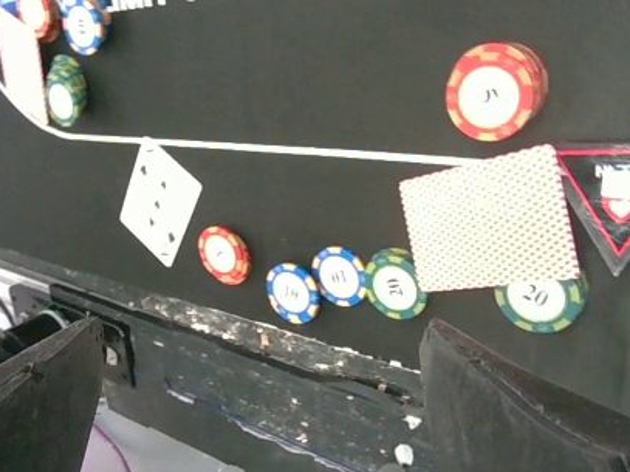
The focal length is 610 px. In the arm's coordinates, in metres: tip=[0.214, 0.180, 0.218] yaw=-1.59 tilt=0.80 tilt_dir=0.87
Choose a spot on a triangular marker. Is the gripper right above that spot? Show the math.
Triangular marker: at (621, 186)
Going straight down, the gripper lands at: (518, 172)
Error right in the picture ≈ 0.044 m
Error up in the picture ≈ 0.000 m
Picture right, in the arm's axes = (cos(yaw), sin(yaw)) = (cos(-1.59), sin(-1.59)) = (-0.019, -1.000)
Picture up, in the arm's axes = (-sin(yaw), cos(yaw)) = (1.000, -0.019)
Move = error right * picture right + error up * picture up = 0.044 * (-0.019, -1.000) + 0.000 * (1.000, -0.019) = (-0.001, -0.044) m
New position = tip + move = (0.214, 0.180) + (-0.001, -0.044) = (0.213, 0.136) m
Length of the move = sqrt((-0.001)^2 + (-0.044)^2) = 0.044 m
Lined up (within 0.02 m)? 0.044 >= 0.02, so no
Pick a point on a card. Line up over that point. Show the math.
Card: at (163, 192)
Going straight down, the gripper lands at: (518, 172)
Error right in the picture ≈ -0.261 m
Error up in the picture ≈ -0.062 m
Picture right, in the arm's axes = (cos(yaw), sin(yaw)) = (cos(-1.59), sin(-1.59)) = (-0.019, -1.000)
Picture up, in the arm's axes = (-sin(yaw), cos(yaw)) = (1.000, -0.019)
Move = error right * picture right + error up * picture up = -0.261 * (-0.019, -1.000) + (-0.062) * (1.000, -0.019) = (-0.057, 0.262) m
New position = tip + move = (0.214, 0.180) + (-0.057, 0.262) = (0.157, 0.442) m
Length of the move = sqrt((-0.057)^2 + 0.262^2) = 0.268 m
Lined up to begin with (within 0.02 m)? 0.268 >= 0.02, so no
